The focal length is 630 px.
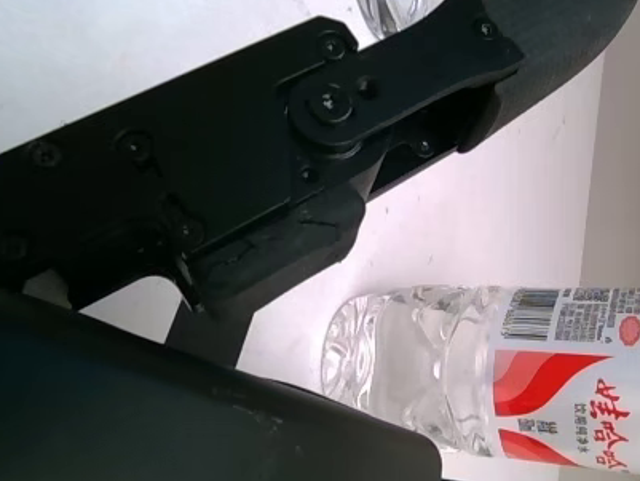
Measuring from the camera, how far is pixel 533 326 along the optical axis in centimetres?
19.1

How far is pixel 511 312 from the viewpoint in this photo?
0.201m

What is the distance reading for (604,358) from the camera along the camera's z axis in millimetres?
173

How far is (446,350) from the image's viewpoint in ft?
0.677

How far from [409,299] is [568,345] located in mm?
66

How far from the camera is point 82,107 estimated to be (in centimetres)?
15.2

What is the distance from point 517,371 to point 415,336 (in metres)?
0.041

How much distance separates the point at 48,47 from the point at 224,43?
0.058m

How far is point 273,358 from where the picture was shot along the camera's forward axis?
206 mm

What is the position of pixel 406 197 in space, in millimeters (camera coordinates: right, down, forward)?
(41, -20, 297)

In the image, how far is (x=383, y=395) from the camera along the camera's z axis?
0.221 meters

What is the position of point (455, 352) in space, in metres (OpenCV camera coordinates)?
(0.045, 0.037, 0.204)

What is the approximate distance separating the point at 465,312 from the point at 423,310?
1.6 centimetres

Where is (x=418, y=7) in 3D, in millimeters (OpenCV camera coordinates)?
(45, -105, 287)

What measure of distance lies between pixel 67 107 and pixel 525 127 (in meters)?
0.422

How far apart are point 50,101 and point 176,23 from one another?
0.047 metres

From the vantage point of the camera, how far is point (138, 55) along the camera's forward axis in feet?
0.544

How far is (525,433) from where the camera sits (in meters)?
0.186
